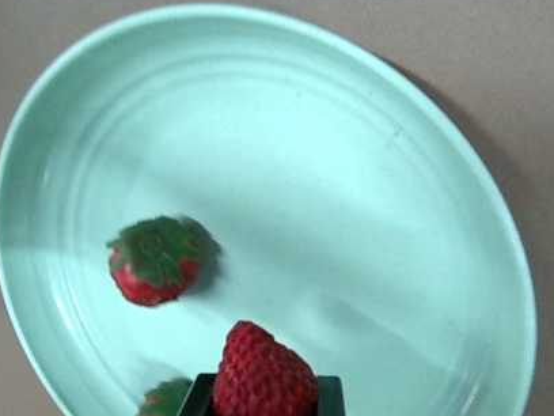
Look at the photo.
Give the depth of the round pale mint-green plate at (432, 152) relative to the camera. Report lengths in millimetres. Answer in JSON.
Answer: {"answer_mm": 153}
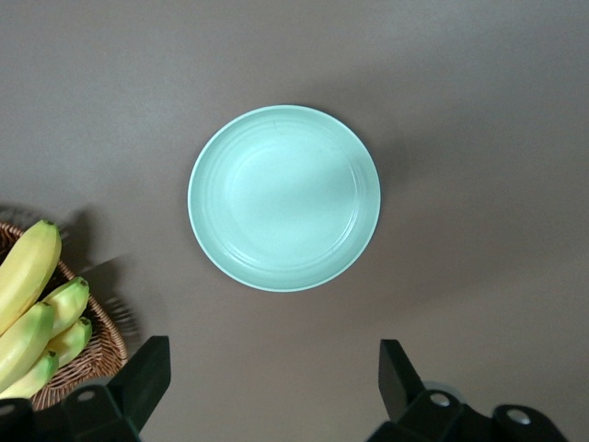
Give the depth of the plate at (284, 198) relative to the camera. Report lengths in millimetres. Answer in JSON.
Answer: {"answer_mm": 388}
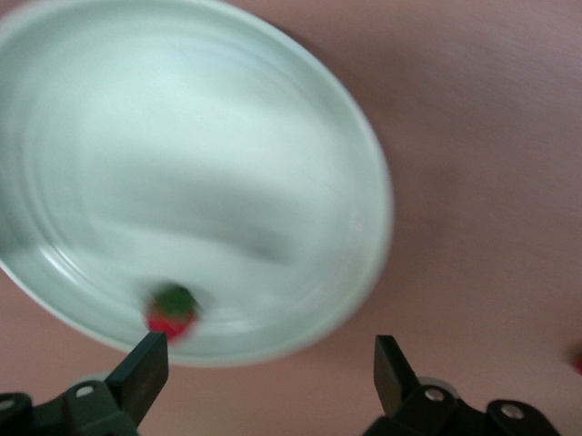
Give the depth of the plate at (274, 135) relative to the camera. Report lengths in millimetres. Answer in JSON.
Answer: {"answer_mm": 168}
